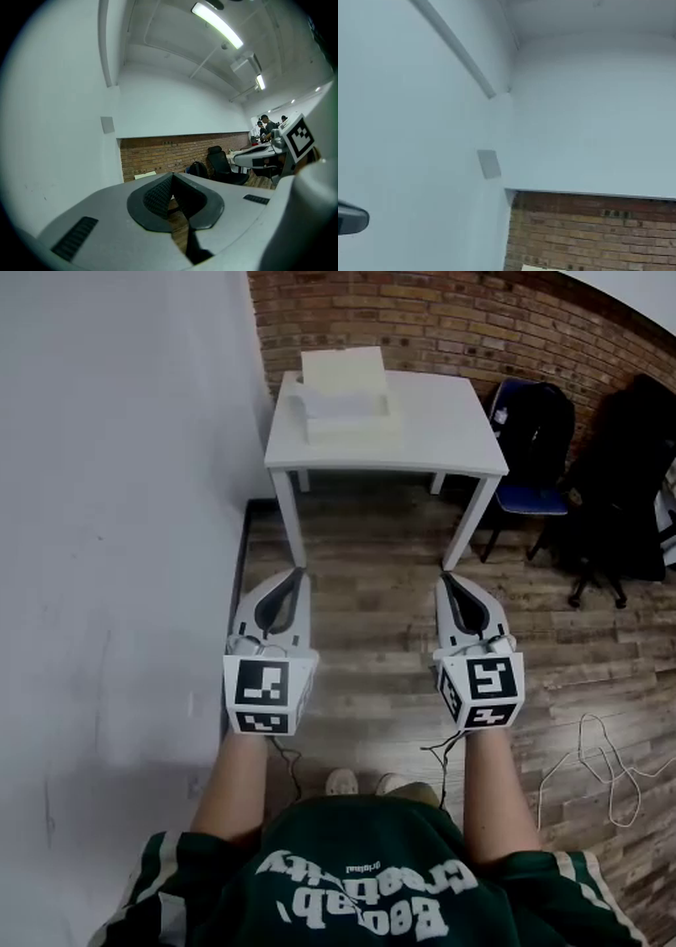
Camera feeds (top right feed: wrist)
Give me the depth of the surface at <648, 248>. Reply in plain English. Seen from the camera, the surface at <648, 248> lies at a depth of 0.797 meters.
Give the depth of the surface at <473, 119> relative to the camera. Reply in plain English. The surface at <473, 119> is at a depth of 1.252 meters.
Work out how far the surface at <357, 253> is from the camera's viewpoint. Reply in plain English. The surface at <357, 253> appears at a camera distance of 0.408 meters.
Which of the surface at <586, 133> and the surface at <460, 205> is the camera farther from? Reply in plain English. Checking the surface at <586, 133> against the surface at <460, 205>, the farther from the camera turns out to be the surface at <586, 133>.
